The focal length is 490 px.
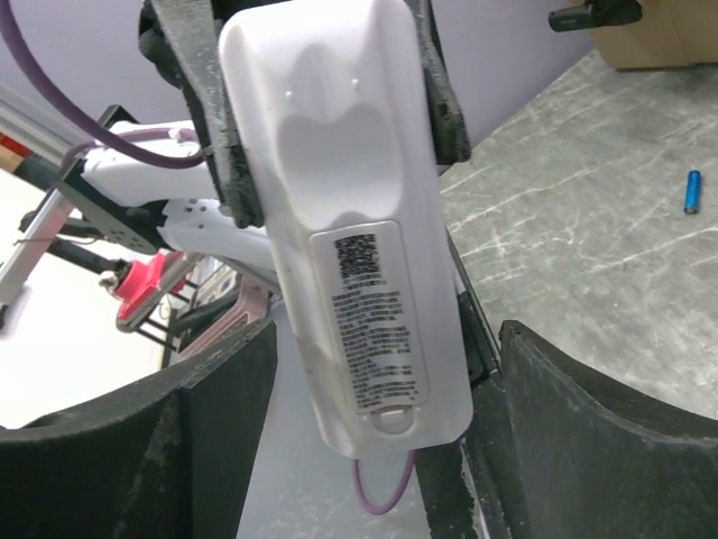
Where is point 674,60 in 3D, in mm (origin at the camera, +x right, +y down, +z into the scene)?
(338, -224, 486)

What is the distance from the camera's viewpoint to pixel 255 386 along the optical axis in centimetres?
13.4

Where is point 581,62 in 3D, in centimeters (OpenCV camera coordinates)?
(29.9, -27.8, 62.3)

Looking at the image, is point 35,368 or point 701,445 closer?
point 701,445

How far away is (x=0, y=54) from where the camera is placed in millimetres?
635

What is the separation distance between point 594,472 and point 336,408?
84 mm

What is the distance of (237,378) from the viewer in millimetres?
119

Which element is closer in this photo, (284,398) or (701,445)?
(701,445)

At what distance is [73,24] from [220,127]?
0.61m

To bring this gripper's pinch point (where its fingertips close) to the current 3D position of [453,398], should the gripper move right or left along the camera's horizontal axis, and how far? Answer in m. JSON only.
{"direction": "right", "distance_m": 0.020}

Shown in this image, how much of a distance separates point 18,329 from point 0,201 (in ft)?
2.57

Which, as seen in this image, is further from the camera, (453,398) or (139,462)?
(453,398)

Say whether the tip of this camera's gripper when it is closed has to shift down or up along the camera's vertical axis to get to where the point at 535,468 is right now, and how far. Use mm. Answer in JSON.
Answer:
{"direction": "down", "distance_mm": 27}

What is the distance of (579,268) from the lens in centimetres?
46.3

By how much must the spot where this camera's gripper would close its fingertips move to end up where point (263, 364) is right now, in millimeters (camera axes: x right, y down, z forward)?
(-35, 9, -10)

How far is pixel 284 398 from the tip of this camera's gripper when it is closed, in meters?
0.59

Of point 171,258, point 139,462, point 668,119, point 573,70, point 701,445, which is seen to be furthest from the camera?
point 171,258

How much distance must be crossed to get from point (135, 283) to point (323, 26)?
1.39 metres

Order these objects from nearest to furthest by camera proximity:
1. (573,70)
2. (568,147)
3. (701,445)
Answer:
(701,445) → (568,147) → (573,70)

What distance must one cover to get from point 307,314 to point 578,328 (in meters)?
0.37

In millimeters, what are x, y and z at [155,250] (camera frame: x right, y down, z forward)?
(-205, -19, 513)

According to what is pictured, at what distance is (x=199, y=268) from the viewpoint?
1288 mm

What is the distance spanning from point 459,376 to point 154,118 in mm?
652

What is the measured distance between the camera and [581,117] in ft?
1.87

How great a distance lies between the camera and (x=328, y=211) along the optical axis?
0.403ft

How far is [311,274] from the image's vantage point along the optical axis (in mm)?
129

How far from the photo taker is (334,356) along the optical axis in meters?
0.14
